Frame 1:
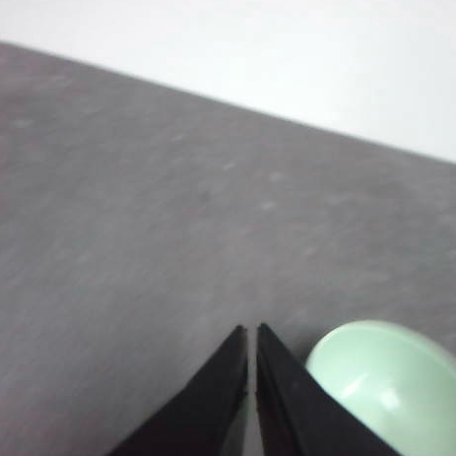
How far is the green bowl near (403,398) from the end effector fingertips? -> From the fingertips, the distance to the green bowl near (403,398) comes to 27.7 cm.
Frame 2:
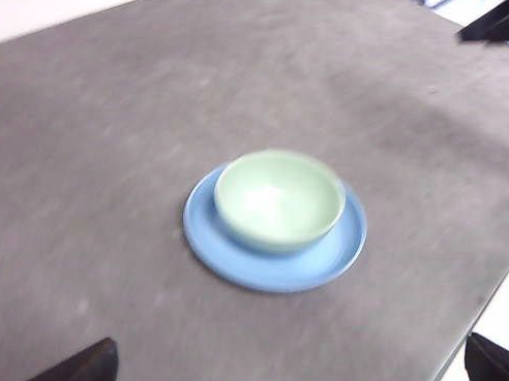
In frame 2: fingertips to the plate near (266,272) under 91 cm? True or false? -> True.
